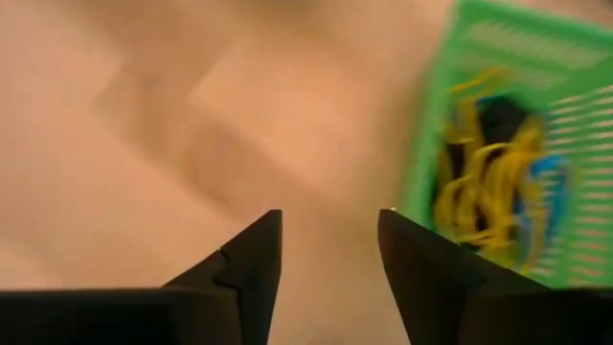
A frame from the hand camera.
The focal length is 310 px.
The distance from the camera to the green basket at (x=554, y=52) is 0.178m.
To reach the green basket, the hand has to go right.
